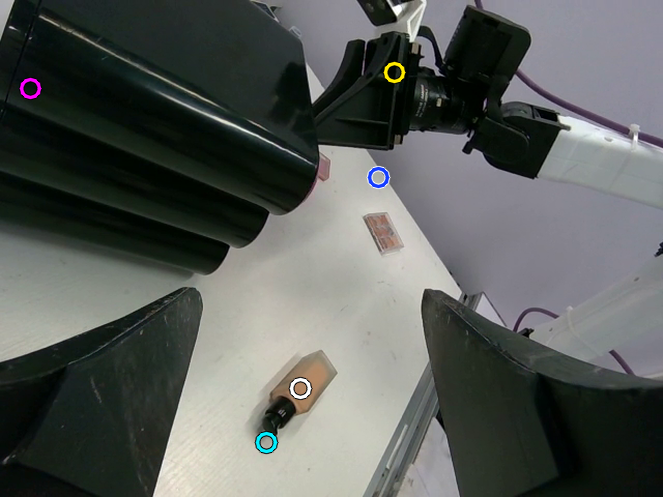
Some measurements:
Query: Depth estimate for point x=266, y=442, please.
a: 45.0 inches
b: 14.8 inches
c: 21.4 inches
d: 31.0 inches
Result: b
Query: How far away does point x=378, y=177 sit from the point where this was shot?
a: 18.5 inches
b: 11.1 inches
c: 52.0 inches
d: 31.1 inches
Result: d
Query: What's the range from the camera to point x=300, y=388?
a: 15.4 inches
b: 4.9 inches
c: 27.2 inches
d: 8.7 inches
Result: a
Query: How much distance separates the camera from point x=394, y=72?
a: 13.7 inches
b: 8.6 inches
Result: a
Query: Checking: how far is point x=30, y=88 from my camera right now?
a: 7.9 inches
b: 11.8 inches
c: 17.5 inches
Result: a
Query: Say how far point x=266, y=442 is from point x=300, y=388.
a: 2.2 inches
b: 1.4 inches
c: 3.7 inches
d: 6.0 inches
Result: a
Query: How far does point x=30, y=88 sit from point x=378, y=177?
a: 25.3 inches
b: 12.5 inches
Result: a
